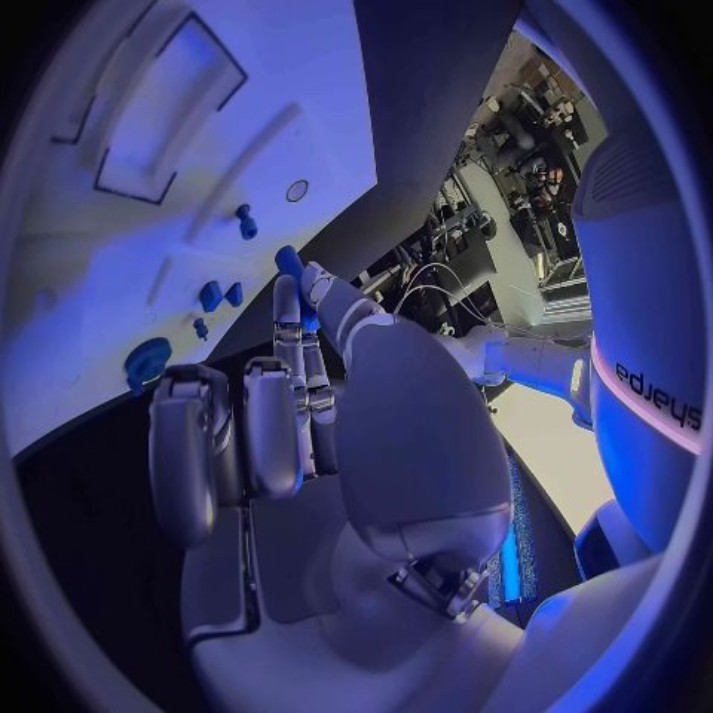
Query: From this vantage point, how far off is the point at (254, 299)?
Result: approximately 28.8 centimeters
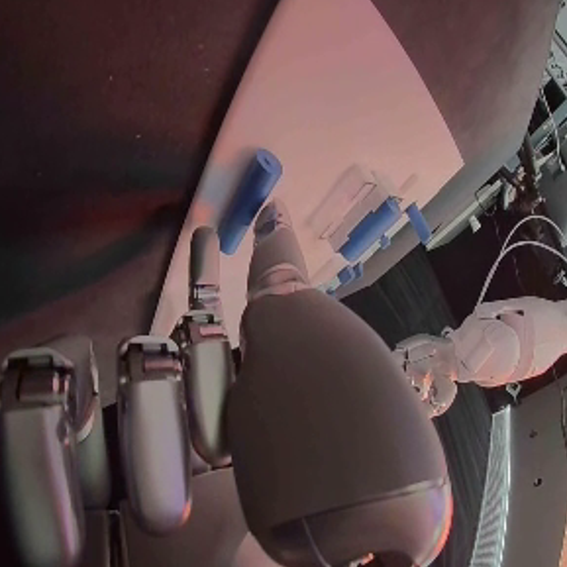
Query: From this vantage point, how far off is the small blue peg seen at (246, 199)?
Result: approximately 11.8 centimeters
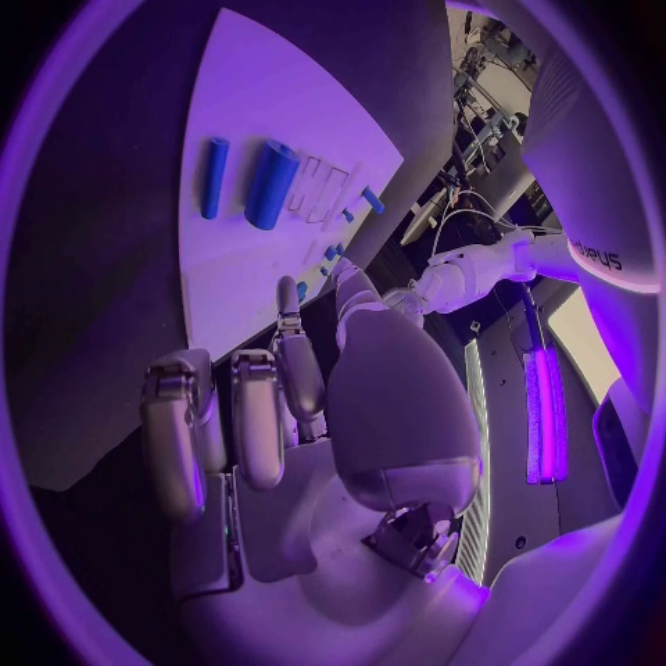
Query: From this vantage point, how far off is the point at (429, 287)?
Result: approximately 34.7 centimeters
